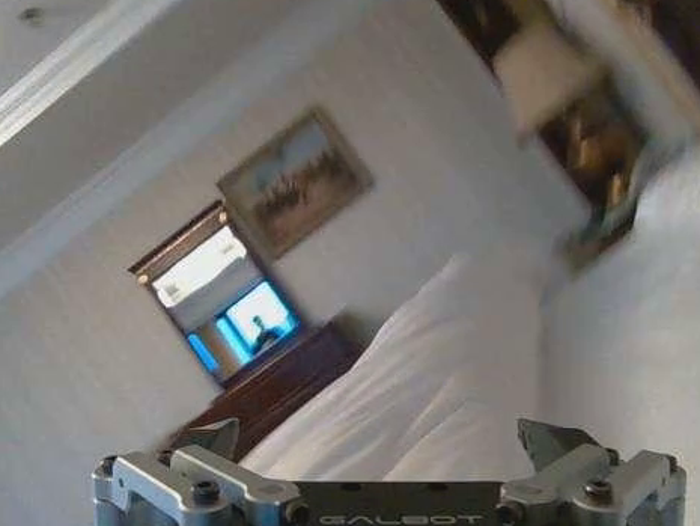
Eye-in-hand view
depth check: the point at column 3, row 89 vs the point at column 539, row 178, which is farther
the point at column 539, row 178
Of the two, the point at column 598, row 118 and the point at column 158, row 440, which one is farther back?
the point at column 158, row 440
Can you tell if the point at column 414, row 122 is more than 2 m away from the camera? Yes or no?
yes
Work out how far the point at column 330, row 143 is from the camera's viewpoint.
approximately 3.63 m
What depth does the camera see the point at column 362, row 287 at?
approximately 3.61 m
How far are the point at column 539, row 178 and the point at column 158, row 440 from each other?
approximately 2.85 m
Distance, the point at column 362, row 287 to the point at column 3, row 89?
approximately 2.10 m
